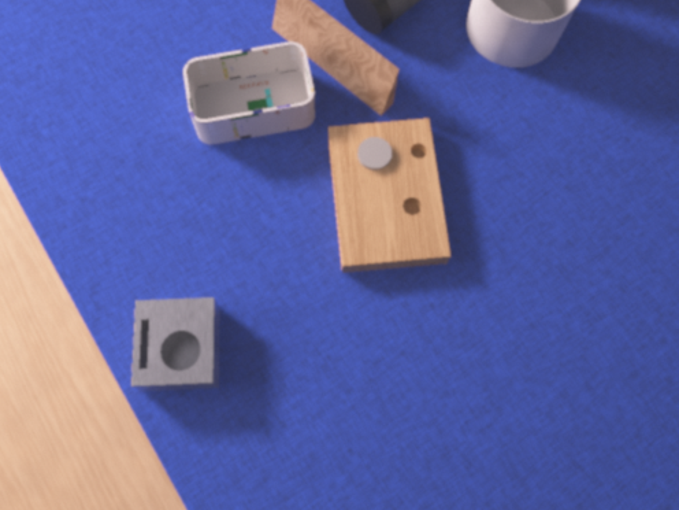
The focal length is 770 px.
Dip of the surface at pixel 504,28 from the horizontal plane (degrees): 90
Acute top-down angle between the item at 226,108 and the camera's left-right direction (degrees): 11
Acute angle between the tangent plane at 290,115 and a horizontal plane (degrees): 90
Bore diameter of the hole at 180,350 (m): 0.034
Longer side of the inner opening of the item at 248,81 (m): 0.113
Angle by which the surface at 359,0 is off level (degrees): 89
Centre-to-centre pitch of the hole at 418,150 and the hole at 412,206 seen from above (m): 0.057
